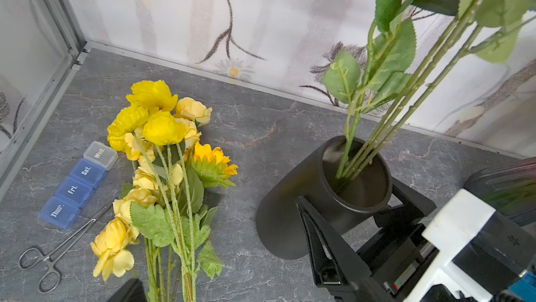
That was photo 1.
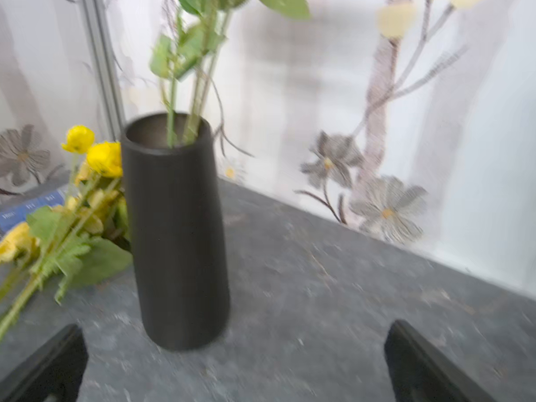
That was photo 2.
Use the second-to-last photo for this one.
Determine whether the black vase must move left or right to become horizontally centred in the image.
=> left
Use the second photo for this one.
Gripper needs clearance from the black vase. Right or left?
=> right
